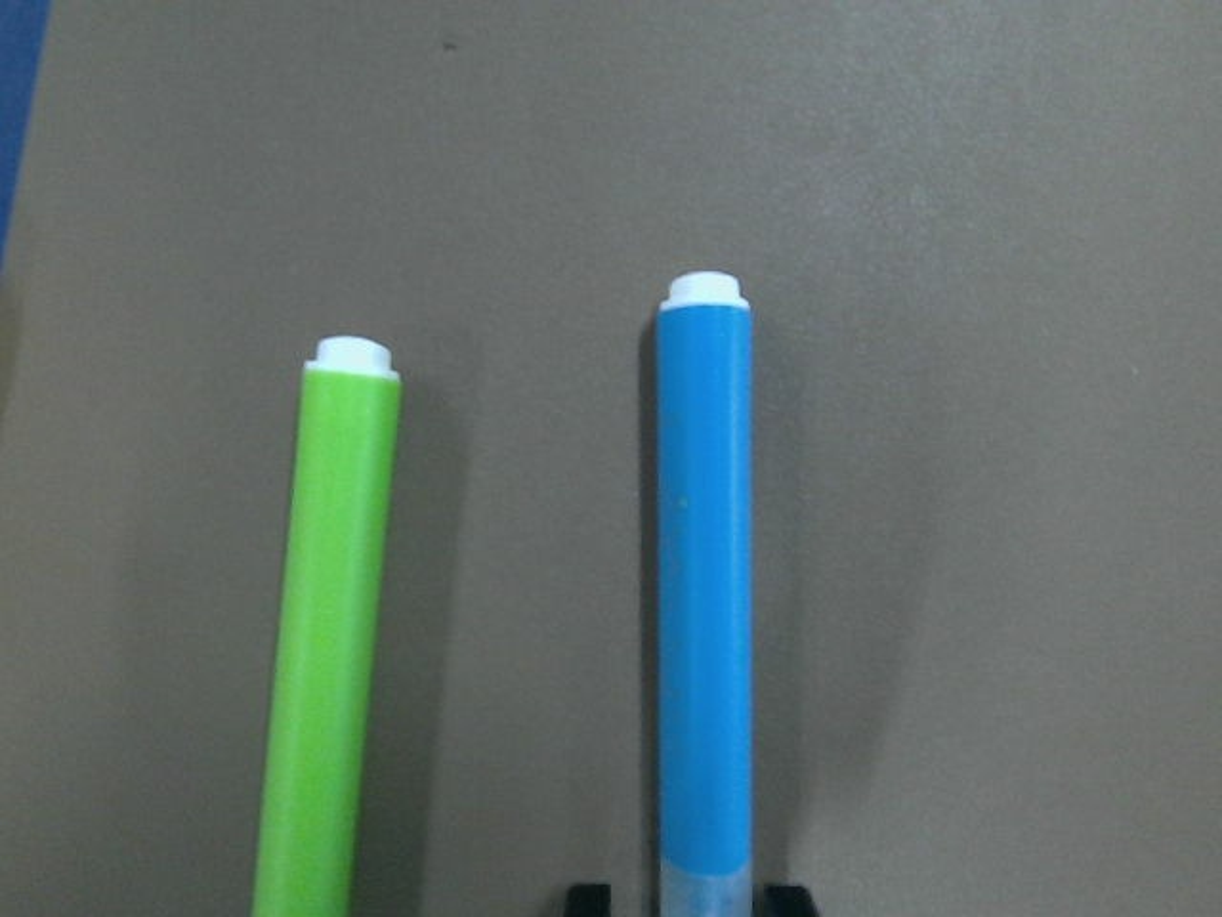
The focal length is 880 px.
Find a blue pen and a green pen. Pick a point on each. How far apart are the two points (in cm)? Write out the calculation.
Blue pen: at (707, 314), depth ≈ 14.6 cm
Green pen: at (350, 383), depth ≈ 14.1 cm
Difference in the image plane ≈ 5.9 cm
Depth difference = 14.6 - 14.1 = 0.5 cm
Distance = √(difference in the image plane² + depth difference²) = √(5.9² + 0.5²) = 5.9 cm
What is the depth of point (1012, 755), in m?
0.158
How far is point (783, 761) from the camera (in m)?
0.157
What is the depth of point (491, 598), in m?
0.155
